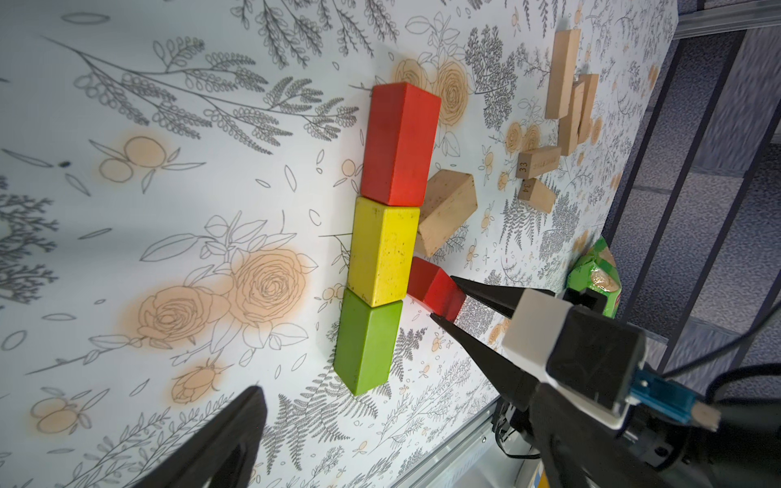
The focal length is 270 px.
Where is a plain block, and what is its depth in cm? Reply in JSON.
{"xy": [448, 212], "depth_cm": 19.1}
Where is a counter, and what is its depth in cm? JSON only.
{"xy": [169, 212], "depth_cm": 11.5}
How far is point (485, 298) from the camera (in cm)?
22.2
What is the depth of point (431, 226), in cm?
18.4
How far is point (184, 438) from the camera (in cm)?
14.6
